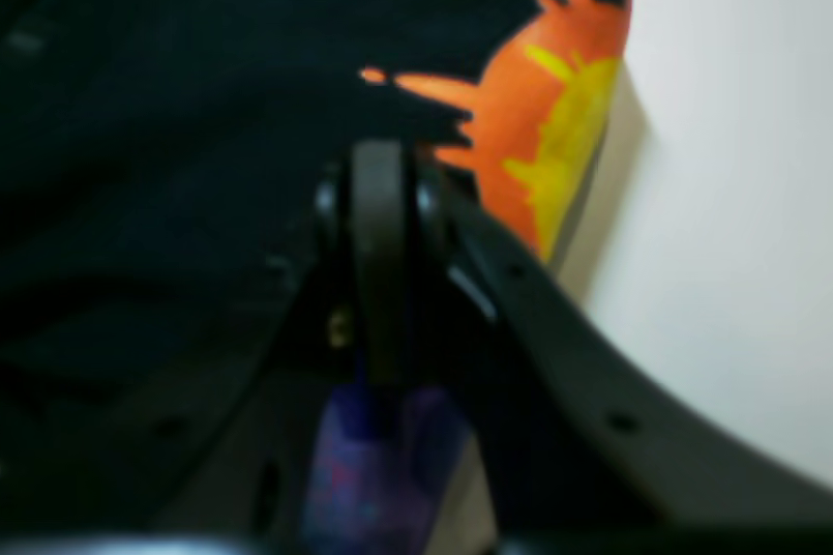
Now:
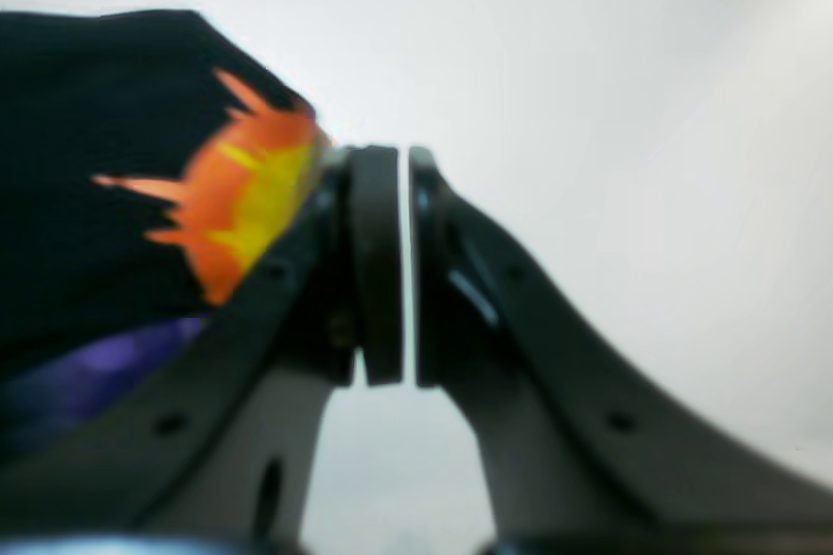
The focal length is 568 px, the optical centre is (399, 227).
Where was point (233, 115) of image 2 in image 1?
[542, 4]
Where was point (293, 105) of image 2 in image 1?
out of view
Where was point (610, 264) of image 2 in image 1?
out of view
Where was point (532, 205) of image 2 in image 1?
out of view
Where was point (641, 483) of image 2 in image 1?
on the gripper
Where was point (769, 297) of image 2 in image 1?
out of view
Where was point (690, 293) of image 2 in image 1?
out of view
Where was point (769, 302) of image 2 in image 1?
out of view
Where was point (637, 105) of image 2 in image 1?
out of view
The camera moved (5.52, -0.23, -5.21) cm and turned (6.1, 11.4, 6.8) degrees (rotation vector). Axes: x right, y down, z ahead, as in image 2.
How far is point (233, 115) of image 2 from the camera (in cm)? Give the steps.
In image 1: (542, 4)
Lens distortion: small
Corrected for the turn = (542, 4) rotated by (-6.1, -11.4, -6.8) degrees = (401, 68)
Disparity in x = 401 - 233 = 168 px
Pixels from centre = 401 - 399 = 2 px
Depth = (focal length · move right - pixels from centre · move ahead) / disparity = (568 · 5.52 - 2 · (-5.21)) / 168 = (3135.36 - (-10.42)) / 168 = 3145.78 / 168 = 18.7 cm
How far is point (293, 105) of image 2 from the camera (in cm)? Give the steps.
In image 1: out of view, so can't triangulate
Depth by eye ≈ 20.1 cm
